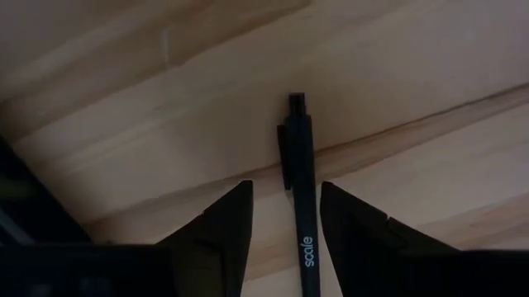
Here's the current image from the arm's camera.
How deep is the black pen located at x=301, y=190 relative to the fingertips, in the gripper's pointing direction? It's 0.007 meters.
